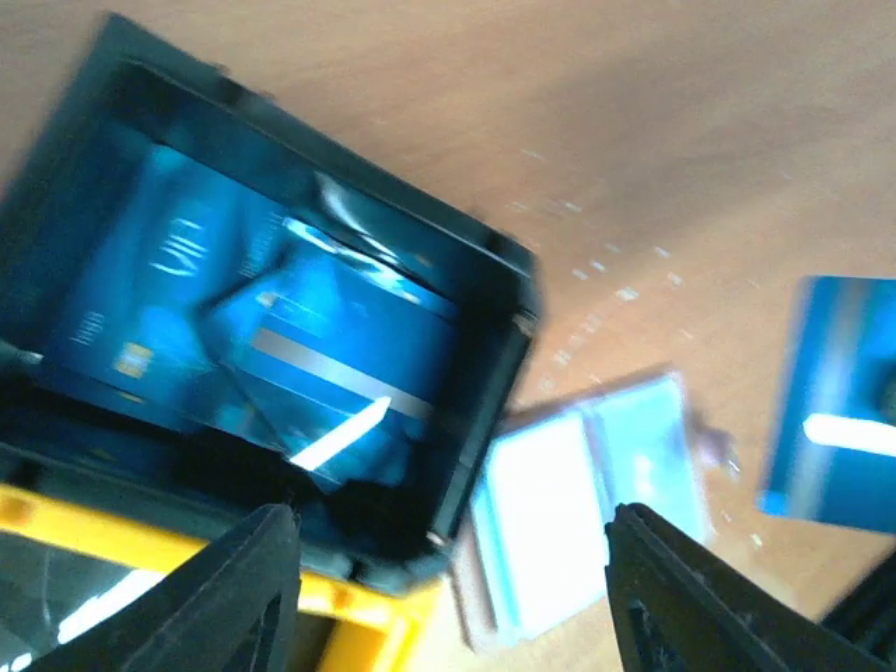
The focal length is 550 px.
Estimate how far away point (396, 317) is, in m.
0.240
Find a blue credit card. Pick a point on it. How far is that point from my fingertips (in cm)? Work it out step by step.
Where the fingertips would meet: pixel (451, 538), depth ≈ 9.5 cm
Blue credit card: pixel (832, 465), depth ≈ 17.3 cm
Ahead = object depth - fingertip depth = 17.3 - 9.5 = 7.8 cm
Right of the fingertips ≈ 12.3 cm
Down from the fingertips ≈ 0.6 cm
Distance = √(ahead² + right² + down²) = √(7.8² + 12.3² + 0.6²) = 14.6 cm
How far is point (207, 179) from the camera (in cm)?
21.2
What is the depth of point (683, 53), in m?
0.314
